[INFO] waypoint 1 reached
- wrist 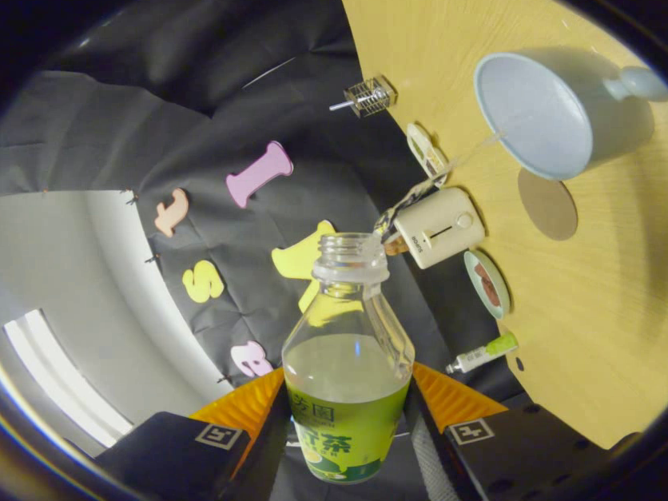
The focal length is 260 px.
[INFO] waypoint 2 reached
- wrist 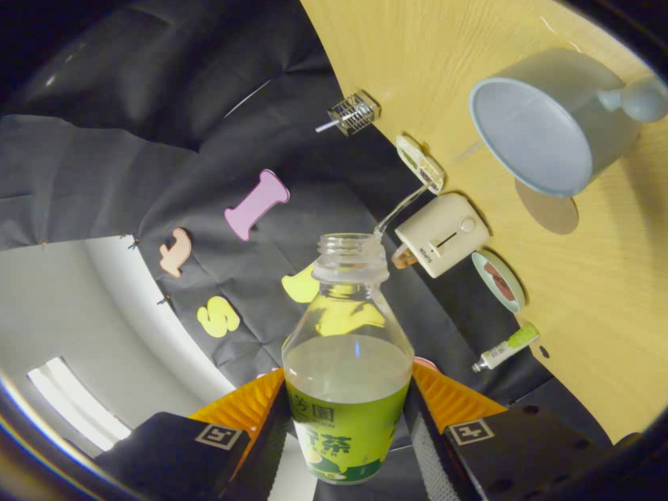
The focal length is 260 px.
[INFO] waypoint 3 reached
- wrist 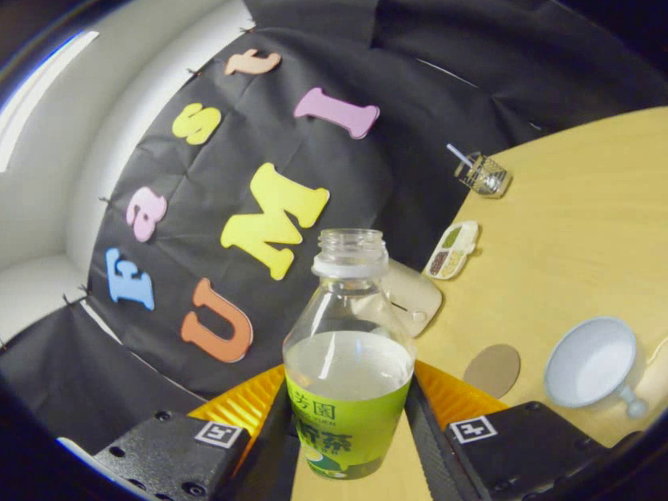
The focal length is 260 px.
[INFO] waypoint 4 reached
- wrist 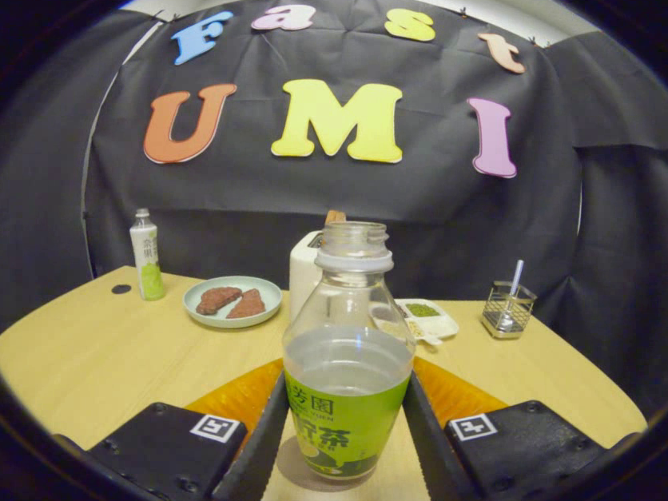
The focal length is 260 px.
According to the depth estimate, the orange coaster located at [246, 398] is 9.3 centimeters from the camera.
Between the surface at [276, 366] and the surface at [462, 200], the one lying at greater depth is the surface at [462, 200].
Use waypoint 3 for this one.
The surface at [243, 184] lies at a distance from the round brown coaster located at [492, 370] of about 87.2 centimeters.
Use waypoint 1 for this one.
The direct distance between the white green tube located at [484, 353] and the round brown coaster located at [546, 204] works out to 46.1 centimeters.
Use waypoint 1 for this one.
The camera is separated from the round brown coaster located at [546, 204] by 23.9 centimeters.
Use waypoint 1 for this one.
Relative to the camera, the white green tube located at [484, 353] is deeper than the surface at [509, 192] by 18.4 centimeters.
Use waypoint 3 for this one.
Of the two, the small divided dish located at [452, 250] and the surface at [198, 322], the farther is the surface at [198, 322].
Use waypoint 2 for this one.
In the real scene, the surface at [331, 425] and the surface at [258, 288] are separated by 94.0 centimeters, point to point.
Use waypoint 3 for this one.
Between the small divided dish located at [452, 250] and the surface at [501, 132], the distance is 57.9 centimeters.
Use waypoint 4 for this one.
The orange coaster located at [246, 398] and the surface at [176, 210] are 65.9 centimeters apart.
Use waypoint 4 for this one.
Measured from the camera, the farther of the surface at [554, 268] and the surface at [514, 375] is the surface at [554, 268].
